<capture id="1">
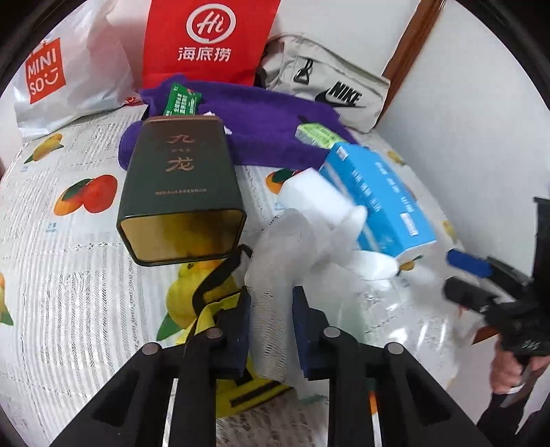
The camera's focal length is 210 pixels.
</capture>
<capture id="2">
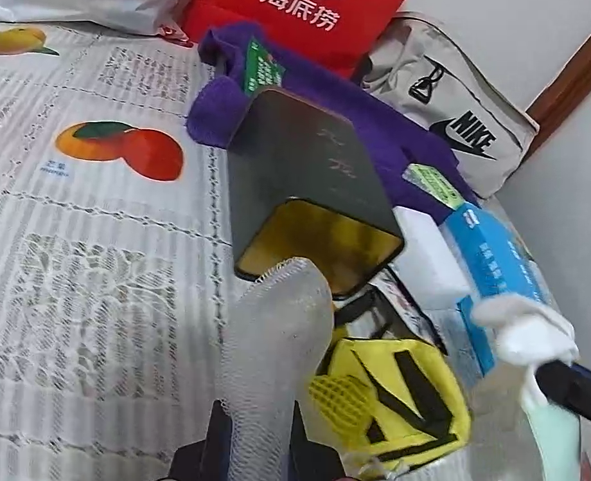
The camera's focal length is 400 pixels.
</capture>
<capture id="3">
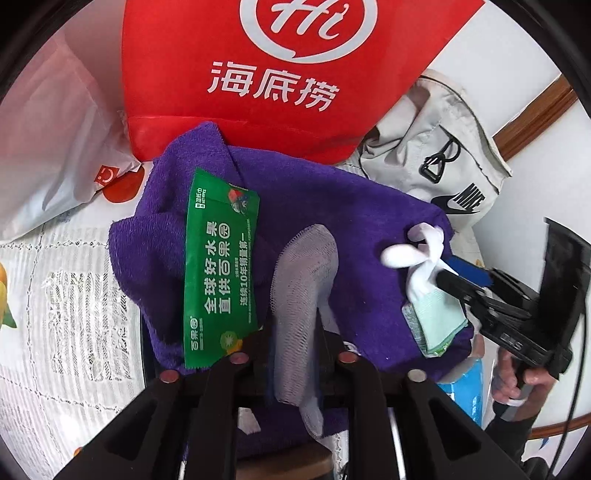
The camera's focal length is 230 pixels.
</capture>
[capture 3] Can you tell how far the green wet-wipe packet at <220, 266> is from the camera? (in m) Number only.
0.136
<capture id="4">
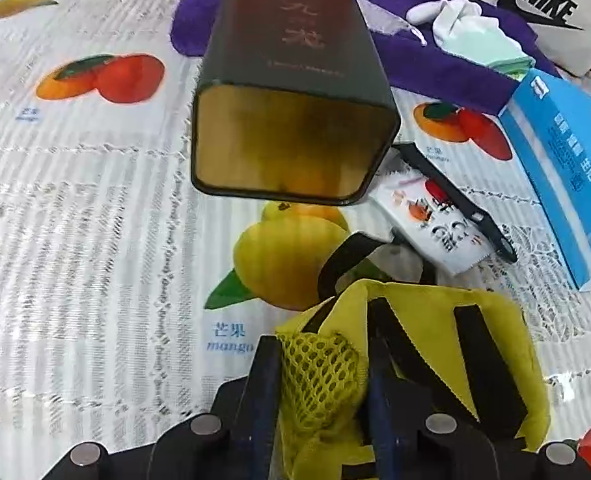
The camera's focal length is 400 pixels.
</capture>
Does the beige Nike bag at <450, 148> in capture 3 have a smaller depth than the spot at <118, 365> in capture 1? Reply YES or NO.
NO
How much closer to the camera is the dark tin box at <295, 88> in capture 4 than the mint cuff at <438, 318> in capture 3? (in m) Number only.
0.052
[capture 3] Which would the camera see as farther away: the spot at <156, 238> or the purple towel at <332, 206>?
purple towel at <332, 206>
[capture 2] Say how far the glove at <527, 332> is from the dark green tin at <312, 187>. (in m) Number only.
0.126
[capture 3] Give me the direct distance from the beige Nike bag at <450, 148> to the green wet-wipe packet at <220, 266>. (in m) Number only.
0.277
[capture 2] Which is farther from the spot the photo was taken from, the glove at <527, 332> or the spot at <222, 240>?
spot at <222, 240>
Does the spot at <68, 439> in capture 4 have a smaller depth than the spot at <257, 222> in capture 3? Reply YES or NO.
YES
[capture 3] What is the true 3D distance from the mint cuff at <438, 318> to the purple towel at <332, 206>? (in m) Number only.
0.158
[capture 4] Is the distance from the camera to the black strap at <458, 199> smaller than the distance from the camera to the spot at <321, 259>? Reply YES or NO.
NO
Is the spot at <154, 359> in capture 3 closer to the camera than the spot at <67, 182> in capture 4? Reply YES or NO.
YES
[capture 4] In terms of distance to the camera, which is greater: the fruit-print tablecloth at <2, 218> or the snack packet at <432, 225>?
snack packet
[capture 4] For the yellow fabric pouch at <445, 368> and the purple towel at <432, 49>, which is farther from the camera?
purple towel
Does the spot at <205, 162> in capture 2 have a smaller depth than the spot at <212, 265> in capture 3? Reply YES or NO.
NO
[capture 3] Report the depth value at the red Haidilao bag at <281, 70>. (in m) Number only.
0.116
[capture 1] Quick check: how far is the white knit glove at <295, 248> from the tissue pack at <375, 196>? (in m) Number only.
0.129
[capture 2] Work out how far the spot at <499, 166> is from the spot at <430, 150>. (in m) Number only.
0.173
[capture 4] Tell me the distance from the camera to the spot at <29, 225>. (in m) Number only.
0.150
